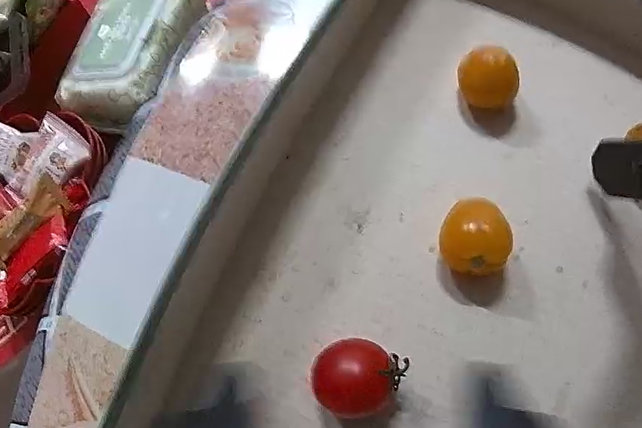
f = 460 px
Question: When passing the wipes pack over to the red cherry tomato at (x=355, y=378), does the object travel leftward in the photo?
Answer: no

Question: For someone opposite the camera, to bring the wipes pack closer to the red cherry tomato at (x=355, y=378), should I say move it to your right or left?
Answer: left

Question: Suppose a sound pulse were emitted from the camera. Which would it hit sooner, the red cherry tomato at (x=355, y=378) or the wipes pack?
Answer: the red cherry tomato

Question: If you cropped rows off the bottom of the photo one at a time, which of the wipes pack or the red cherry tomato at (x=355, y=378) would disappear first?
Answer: the red cherry tomato

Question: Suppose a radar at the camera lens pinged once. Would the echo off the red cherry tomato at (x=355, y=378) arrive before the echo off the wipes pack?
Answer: yes

